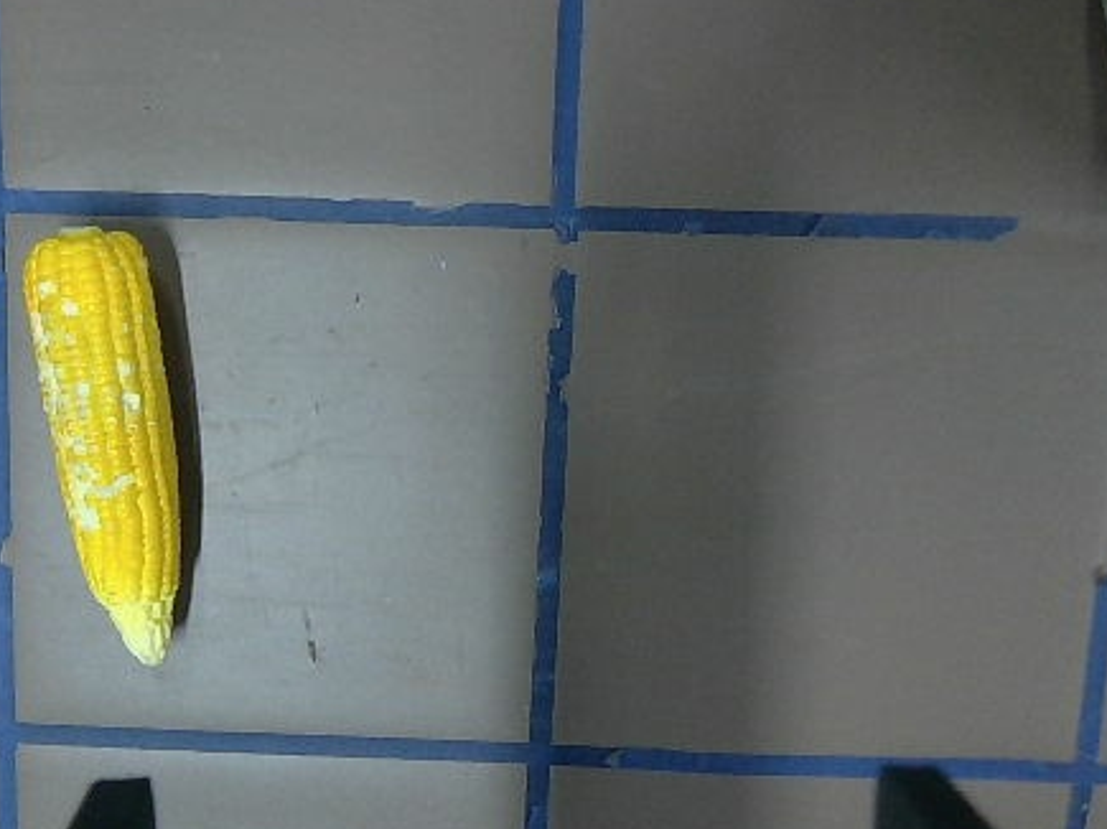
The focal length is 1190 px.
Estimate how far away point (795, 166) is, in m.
0.476
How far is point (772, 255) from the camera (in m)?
0.482
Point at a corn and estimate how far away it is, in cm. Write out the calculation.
Location: (87, 286)
Opposite edges: (78, 230), (148, 664)
Size in pixels = √((148 - 78)² + (664 - 230)²) = 440 px
Physical size ≈ 18.1 cm
Distance from the camera = focal length × physical size / size in pixels = 1190 × 18.1 / 440 = 49.0 cm
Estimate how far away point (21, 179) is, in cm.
48.6
